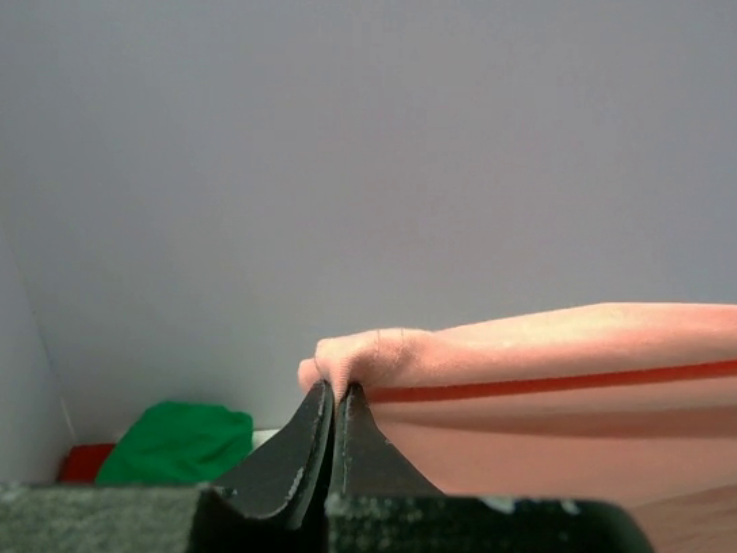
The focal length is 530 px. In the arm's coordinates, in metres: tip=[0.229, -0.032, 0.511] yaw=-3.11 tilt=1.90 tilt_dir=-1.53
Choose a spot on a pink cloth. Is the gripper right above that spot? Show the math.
Pink cloth: at (655, 410)
Going straight down, the gripper lands at: (338, 391)
Offset right in the image ≈ 0.092 m
Offset up in the image ≈ 0.001 m
Image right, in the arm's axes = (cos(yaw), sin(yaw)) = (cos(-3.11), sin(-3.11)) = (-1.000, -0.032)
Image up, in the arm's axes = (-sin(yaw), cos(yaw)) = (0.032, -1.000)
Move = offset right × image right + offset up × image up = 0.092 × (-1.000, -0.032) + 0.001 × (0.032, -1.000) = (-0.092, -0.004) m
Goal = tip + move = (0.229, -0.032) + (-0.092, -0.004) = (0.137, -0.036) m
Distance to move = √((-0.092)² + (-0.004)²) = 0.092 m
Lined up (within 0.02 m)? 0.092 ≥ 0.02, so no
